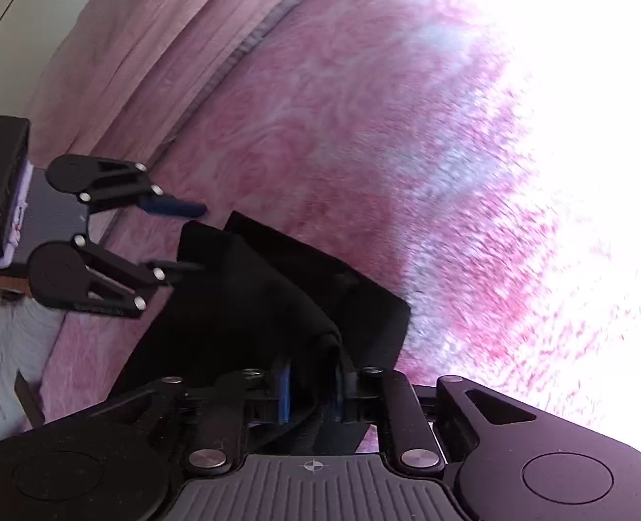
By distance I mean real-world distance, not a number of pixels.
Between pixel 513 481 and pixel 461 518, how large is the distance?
0.012 m

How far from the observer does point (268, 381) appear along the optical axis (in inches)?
3.94

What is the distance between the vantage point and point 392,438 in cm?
6.5

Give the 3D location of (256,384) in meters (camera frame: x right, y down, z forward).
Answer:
(-0.018, 0.035, 0.096)

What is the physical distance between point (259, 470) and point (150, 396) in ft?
0.126

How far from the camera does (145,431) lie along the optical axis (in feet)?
0.196

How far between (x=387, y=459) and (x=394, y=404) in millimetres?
20

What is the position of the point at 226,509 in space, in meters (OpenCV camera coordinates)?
(-0.014, 0.037, 0.044)

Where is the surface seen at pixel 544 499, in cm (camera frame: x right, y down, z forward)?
(3.7, 3.8, 4.0)

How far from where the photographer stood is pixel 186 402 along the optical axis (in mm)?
79

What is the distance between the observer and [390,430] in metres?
0.068

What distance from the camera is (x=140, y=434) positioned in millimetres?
58

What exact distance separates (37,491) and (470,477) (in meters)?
0.072

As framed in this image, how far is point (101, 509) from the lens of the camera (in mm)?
37

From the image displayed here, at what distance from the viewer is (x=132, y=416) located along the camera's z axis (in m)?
0.070

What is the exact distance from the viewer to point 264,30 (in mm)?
358

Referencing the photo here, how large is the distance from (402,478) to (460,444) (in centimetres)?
2.2
